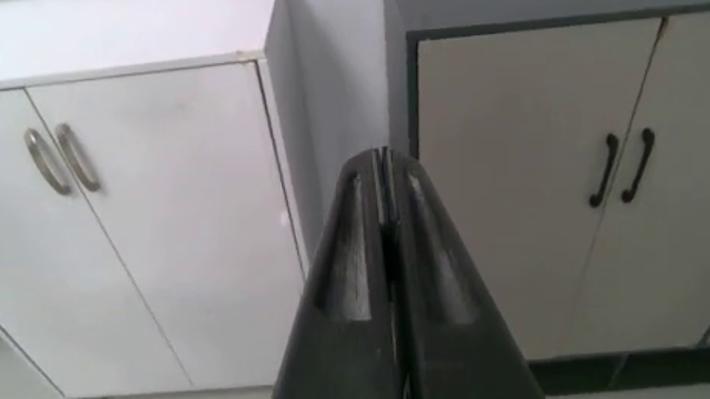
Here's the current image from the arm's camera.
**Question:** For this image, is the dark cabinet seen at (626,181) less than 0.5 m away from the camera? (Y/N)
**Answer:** N

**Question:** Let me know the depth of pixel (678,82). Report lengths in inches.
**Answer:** The depth is 26.3 in.

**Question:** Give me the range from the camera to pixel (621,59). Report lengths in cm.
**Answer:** Depth: 63.0 cm.

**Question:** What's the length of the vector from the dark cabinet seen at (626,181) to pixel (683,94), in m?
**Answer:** About 0.152 m.

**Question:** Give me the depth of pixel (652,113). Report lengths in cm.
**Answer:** It's roughly 69.5 cm from the lens.

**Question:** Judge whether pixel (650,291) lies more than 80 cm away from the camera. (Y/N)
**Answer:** Y

